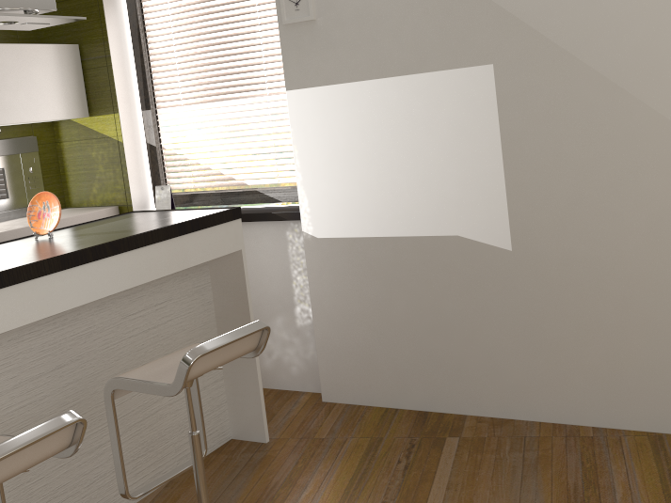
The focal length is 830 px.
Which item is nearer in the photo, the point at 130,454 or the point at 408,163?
the point at 130,454

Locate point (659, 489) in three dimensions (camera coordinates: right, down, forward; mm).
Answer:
(1211, 889, 3141)

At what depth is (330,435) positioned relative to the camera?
401 centimetres

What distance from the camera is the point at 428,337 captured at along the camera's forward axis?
160 inches

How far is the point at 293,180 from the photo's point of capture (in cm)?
463

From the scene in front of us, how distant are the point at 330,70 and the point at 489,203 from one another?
1018 millimetres

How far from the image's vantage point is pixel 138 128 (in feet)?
16.6

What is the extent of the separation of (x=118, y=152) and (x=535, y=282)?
2615mm

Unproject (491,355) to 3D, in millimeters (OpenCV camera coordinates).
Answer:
(734, 489, 3929)

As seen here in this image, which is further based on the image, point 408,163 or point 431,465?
point 408,163

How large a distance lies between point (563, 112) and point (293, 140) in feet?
4.52

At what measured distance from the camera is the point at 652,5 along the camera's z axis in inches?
128

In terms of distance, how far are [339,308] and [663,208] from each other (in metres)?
1.67

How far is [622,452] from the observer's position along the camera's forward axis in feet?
11.4

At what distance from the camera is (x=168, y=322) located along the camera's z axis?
3.72 metres

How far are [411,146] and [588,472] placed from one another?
1.62 m

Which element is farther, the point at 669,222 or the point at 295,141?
the point at 295,141

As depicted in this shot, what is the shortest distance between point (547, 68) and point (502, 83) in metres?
0.21

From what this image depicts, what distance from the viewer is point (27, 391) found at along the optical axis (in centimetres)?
307

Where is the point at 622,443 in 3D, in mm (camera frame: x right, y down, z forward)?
(1219, 814, 3560)

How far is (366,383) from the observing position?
170 inches

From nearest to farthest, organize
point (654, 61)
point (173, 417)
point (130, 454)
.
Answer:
1. point (654, 61)
2. point (130, 454)
3. point (173, 417)

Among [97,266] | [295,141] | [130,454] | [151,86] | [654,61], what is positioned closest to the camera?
[97,266]
